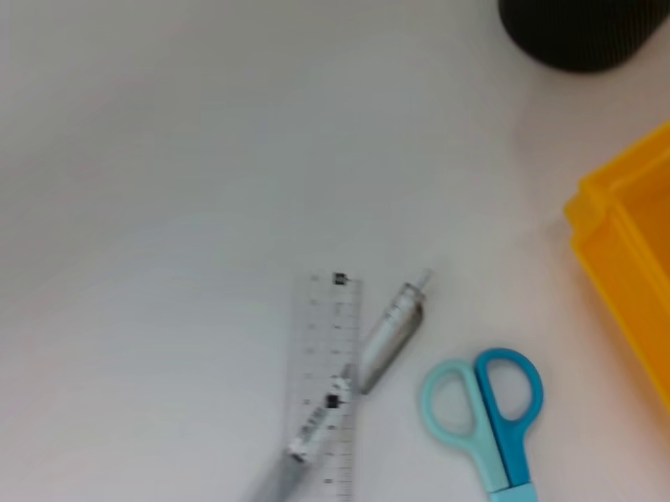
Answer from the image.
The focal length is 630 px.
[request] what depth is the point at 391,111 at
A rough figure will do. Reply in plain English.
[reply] Along the camera's viewing axis, the point at 391,111 is 30 centimeters out.
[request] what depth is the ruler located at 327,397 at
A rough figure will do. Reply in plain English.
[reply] Along the camera's viewing axis, the ruler located at 327,397 is 26 centimeters out.
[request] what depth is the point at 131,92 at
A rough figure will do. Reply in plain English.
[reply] Along the camera's viewing axis, the point at 131,92 is 30 centimeters out.
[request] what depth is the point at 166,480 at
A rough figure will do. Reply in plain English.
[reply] Along the camera's viewing axis, the point at 166,480 is 25 centimeters out.
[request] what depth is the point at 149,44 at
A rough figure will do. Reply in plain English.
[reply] Along the camera's viewing axis, the point at 149,44 is 31 centimeters out.
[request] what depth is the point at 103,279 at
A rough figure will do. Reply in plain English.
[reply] Along the camera's viewing axis, the point at 103,279 is 27 centimeters out.
